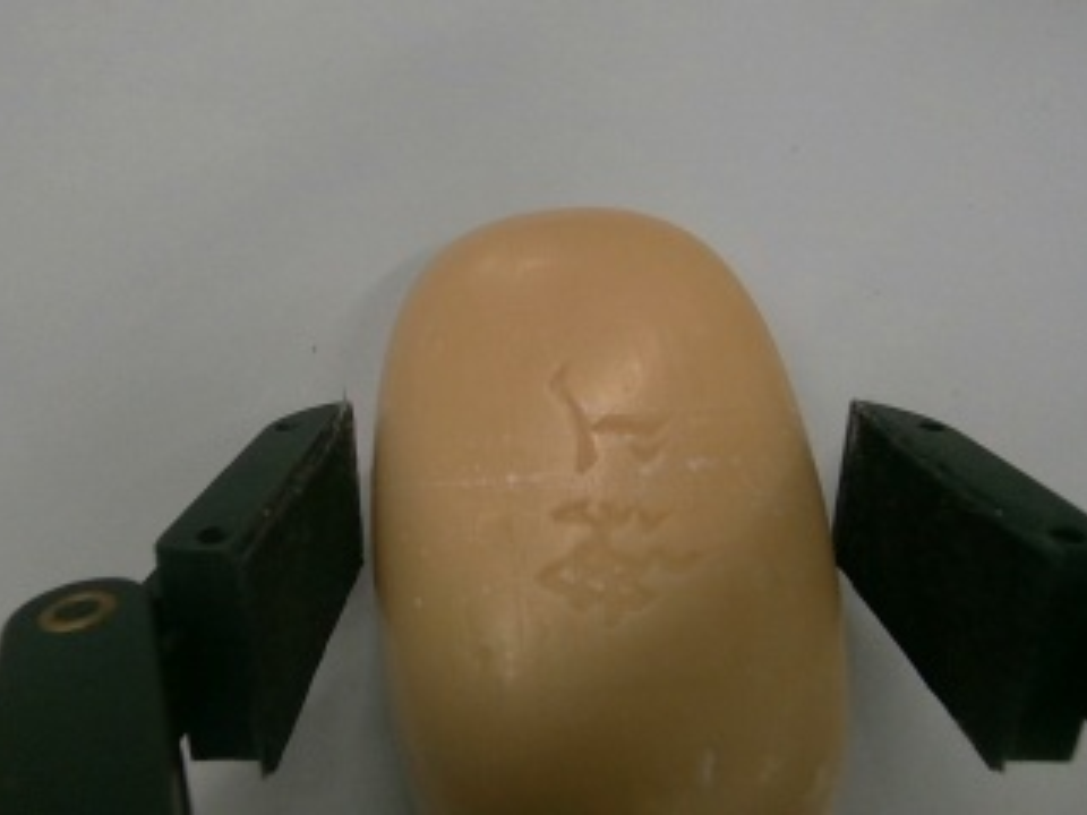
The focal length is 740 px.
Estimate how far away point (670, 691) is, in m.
0.07
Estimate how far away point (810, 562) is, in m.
0.08
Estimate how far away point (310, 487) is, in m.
0.08
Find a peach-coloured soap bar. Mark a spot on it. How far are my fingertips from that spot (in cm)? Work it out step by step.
Where the fingertips would meet: pixel (585, 421), depth ≈ 11.2 cm
Peach-coloured soap bar: pixel (606, 562), depth ≈ 7.3 cm
Forward = object depth - fingertip depth = 7.3 - 11.2 = -3.9 cm
Right of the fingertips ≈ -0.1 cm
Down from the fingertips ≈ 1.3 cm
Distance = sqrt(forward^2 + right^2 + down^2) = sqrt((-3.9)^2 + (-0.1)^2 + 1.3^2) = 4.1 cm
